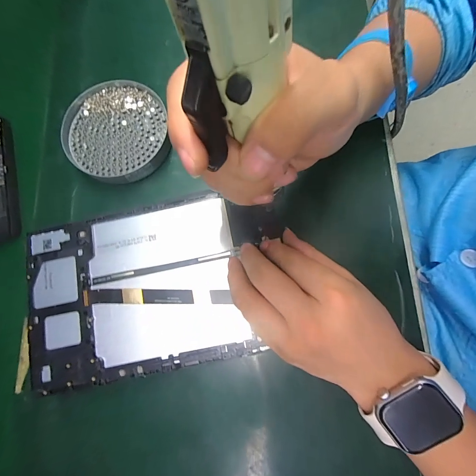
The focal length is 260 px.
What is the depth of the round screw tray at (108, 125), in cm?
29.3
